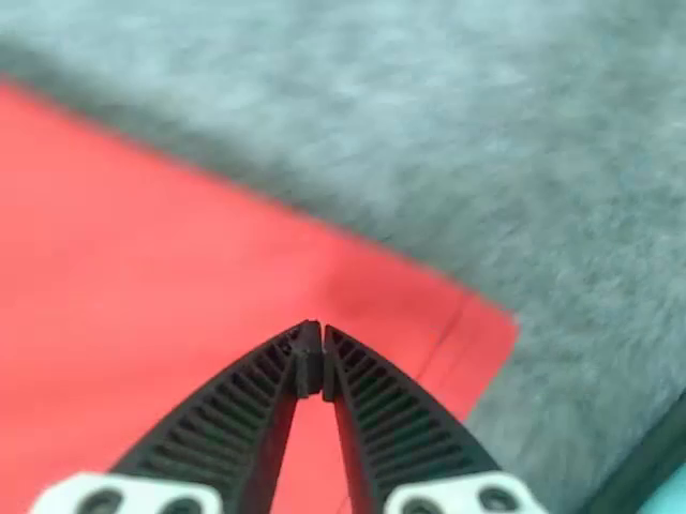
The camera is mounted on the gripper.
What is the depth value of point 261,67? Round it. 5in
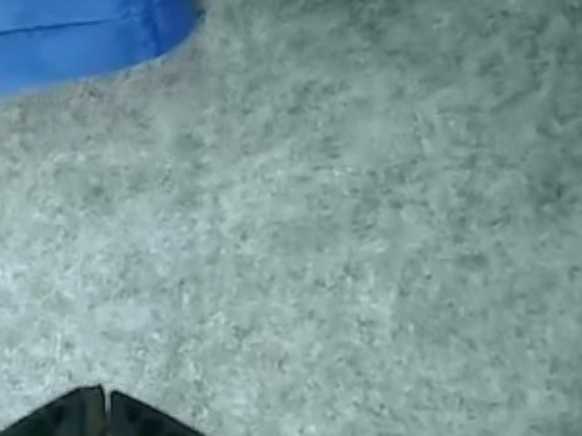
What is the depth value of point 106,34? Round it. 7in
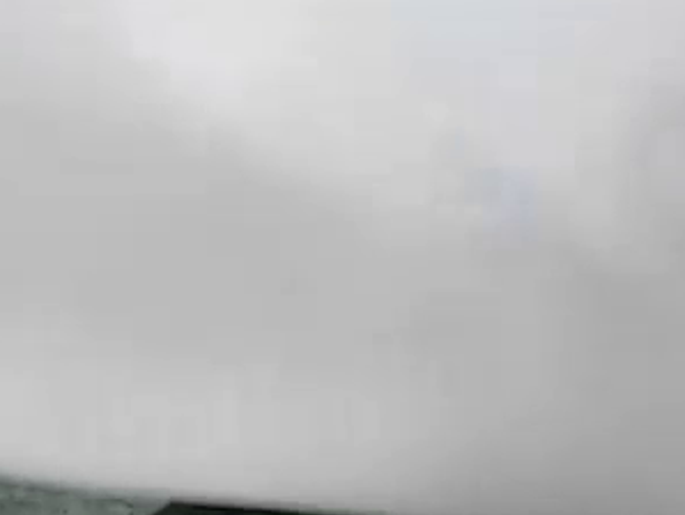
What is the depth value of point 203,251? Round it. 4in
